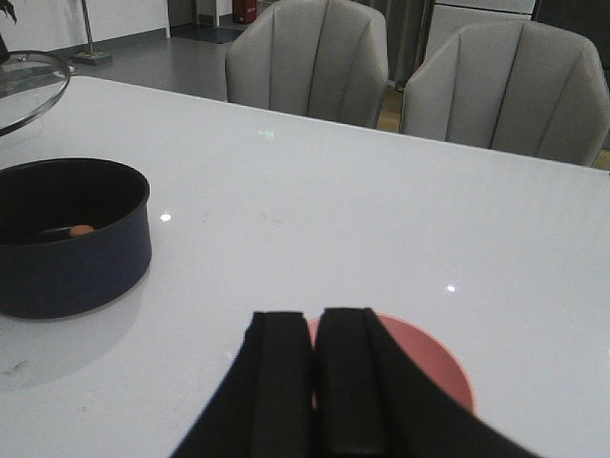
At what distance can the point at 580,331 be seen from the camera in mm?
453

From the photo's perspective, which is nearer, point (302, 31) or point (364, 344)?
point (364, 344)

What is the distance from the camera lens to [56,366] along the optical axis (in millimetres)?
379

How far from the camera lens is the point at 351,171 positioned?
733mm

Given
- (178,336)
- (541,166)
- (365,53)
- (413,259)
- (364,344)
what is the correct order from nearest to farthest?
(364,344), (178,336), (413,259), (541,166), (365,53)

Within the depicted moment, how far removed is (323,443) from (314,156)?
71.3cm

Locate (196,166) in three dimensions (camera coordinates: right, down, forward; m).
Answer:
(-0.162, -0.079, 0.719)

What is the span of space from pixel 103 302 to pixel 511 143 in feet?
3.650

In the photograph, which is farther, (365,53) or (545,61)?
(365,53)

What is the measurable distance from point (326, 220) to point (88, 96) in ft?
2.116

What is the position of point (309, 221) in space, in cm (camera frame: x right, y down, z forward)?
(0.9, 0.5, 59.7)

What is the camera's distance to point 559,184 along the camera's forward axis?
0.734 meters

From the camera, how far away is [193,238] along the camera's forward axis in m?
0.547

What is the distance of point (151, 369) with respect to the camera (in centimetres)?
38.2

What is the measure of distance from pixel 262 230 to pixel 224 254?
6.6 cm

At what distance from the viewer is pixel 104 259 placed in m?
0.412

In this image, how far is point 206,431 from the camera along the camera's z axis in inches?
2.80

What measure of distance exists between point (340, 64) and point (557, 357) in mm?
1094

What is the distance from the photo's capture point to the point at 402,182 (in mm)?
710

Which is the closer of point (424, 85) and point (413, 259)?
point (413, 259)

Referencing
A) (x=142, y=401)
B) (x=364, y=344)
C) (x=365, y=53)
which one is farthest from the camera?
(x=365, y=53)

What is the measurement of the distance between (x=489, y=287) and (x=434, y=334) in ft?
0.351

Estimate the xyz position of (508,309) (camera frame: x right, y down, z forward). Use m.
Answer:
(0.207, 0.092, 0.474)
